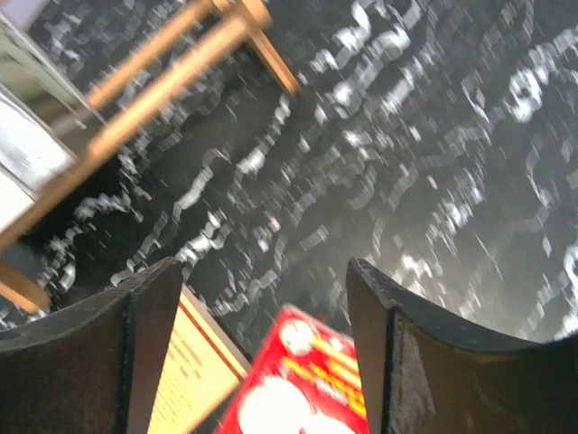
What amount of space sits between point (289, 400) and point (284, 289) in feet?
0.32

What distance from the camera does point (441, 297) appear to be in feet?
1.07

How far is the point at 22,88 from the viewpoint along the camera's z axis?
0.27 m

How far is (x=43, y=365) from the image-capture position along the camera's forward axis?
0.204ft

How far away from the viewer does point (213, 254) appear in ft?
1.24

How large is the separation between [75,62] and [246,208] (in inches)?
11.73

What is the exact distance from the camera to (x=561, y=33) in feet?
1.15

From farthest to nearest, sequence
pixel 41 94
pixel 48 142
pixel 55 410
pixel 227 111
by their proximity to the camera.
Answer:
pixel 227 111 → pixel 41 94 → pixel 48 142 → pixel 55 410

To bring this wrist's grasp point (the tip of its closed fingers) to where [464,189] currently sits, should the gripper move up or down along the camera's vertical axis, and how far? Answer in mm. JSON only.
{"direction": "up", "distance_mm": 43}

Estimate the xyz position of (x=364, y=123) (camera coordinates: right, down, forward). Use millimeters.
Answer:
(72, -89, 374)

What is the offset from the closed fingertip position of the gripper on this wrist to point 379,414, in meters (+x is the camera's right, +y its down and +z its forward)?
(0.034, 0.031, -0.049)

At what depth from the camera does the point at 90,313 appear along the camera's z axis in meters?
0.09

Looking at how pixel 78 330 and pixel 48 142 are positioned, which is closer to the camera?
pixel 78 330

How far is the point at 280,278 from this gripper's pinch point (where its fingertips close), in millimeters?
214

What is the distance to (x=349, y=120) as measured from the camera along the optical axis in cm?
37.8

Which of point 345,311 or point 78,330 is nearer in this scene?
point 78,330

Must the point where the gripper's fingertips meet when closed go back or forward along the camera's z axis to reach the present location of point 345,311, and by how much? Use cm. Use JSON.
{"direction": "forward", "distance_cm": 19.1}

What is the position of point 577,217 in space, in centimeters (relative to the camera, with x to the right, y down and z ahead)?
(23.3, 0.0, 31.7)

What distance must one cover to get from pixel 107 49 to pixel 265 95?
0.22 meters

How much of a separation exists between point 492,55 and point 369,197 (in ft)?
0.57

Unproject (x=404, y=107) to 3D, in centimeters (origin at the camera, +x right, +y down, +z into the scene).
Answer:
(10.8, -10.3, 36.9)

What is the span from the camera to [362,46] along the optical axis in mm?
392

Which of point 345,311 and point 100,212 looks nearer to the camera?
point 345,311

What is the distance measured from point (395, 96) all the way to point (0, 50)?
0.33 m

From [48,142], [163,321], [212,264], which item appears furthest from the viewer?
[212,264]

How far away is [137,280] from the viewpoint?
0.11 metres

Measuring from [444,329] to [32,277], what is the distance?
467 mm
